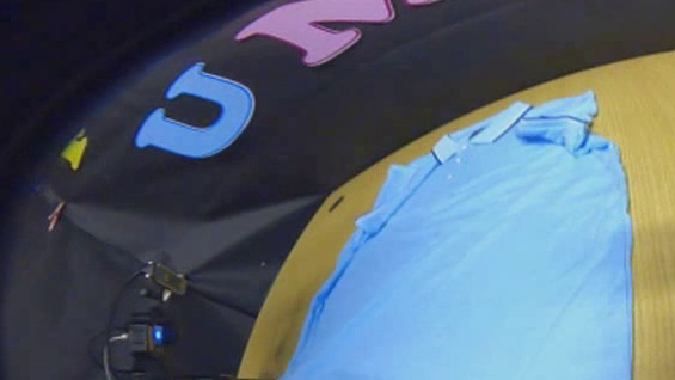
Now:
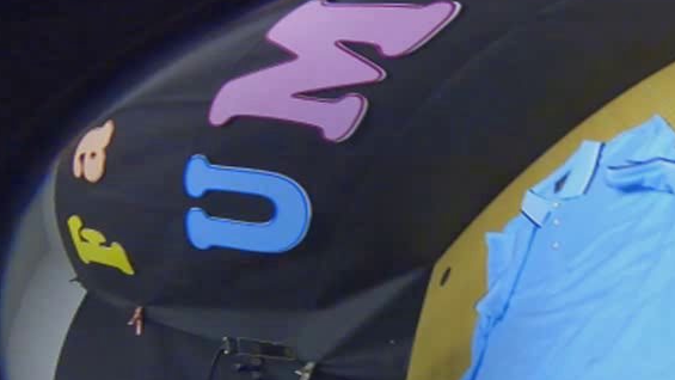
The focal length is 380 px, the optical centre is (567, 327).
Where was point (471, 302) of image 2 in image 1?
[351, 222]
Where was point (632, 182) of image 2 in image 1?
[536, 133]
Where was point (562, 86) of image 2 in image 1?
[510, 46]
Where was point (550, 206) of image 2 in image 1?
[459, 148]
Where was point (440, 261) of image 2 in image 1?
[338, 190]
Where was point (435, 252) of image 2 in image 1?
[337, 182]
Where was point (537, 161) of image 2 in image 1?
[468, 114]
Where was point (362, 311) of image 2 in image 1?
[249, 224]
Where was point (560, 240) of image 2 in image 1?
[454, 174]
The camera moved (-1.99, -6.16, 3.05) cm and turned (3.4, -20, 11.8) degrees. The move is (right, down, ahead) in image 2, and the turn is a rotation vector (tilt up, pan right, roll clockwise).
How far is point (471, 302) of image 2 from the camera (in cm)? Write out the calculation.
In image 1: (351, 222)
Lens distortion: too large to triangulate
Depth by eye ≈ 66.7 cm
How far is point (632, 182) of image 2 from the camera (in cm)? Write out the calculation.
In image 1: (536, 133)
Lens distortion: too large to triangulate
Depth by eye ≈ 35.4 cm
